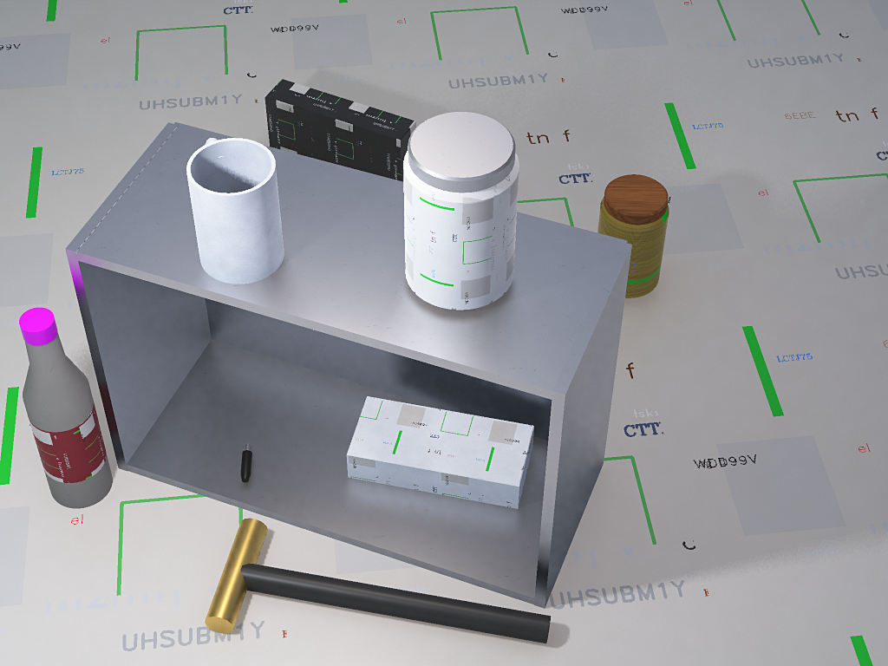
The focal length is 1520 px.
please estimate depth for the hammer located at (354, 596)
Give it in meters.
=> ~1.37 metres
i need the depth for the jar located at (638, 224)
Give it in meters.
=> ~1.58 metres
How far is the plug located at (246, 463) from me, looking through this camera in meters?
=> ~1.47 metres
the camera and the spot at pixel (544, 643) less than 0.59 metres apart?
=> no
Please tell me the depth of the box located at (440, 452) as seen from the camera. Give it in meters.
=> ~1.45 metres
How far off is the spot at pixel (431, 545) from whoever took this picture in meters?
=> ~1.42 metres
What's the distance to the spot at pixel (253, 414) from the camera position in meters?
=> ~1.53 metres
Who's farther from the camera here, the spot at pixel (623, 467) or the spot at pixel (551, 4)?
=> the spot at pixel (551, 4)
